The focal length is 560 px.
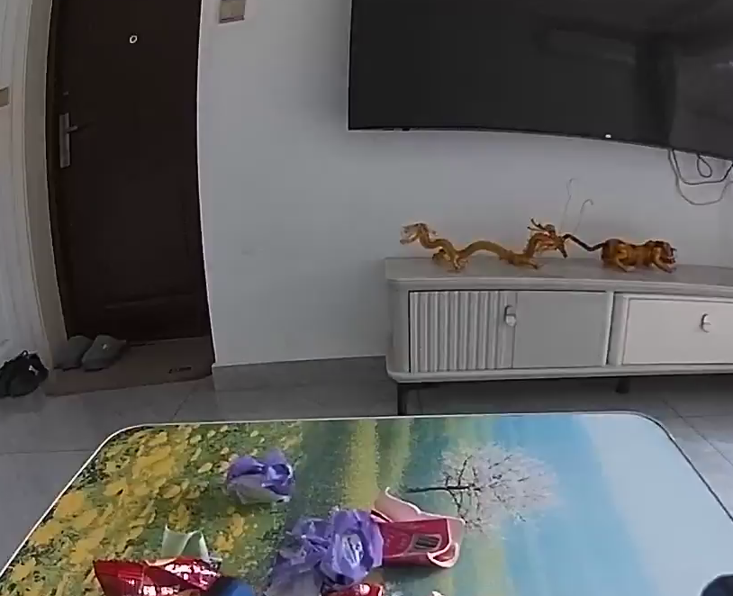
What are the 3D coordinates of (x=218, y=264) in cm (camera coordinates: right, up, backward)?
(-48.5, 12.4, -177.3)

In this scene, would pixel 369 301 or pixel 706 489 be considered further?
pixel 369 301

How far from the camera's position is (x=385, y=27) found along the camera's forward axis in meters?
1.50

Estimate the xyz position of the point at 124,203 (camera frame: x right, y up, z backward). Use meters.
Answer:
(-1.099, 0.469, -2.324)

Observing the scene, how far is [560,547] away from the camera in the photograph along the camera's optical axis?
1.081ft

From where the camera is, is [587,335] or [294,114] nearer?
[587,335]

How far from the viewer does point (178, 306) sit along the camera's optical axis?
241.2 centimetres

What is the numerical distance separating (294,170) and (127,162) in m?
1.08

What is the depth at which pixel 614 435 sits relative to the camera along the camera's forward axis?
472mm

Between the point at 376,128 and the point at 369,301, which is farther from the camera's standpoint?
the point at 369,301

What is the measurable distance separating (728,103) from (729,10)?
1.196 ft

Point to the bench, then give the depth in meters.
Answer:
[602,535], 0.336 meters

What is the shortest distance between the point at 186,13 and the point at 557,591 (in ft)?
8.34

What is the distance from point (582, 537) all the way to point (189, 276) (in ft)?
7.41

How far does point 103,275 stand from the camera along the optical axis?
2.41 metres

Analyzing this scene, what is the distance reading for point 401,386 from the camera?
1586 millimetres

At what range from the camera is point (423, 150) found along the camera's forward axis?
163.7cm

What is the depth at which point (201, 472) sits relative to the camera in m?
0.47
